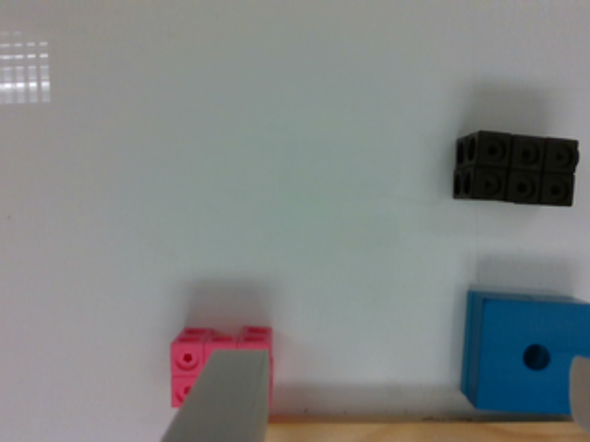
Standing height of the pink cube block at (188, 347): 3.8 cm.
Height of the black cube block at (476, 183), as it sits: 3.7 cm.
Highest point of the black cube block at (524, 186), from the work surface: 3.7 cm.
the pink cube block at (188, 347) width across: 1.9 cm.
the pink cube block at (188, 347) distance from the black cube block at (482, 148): 20.8 cm.
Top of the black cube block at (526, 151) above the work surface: 3.8 cm.
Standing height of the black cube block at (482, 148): 3.8 cm.
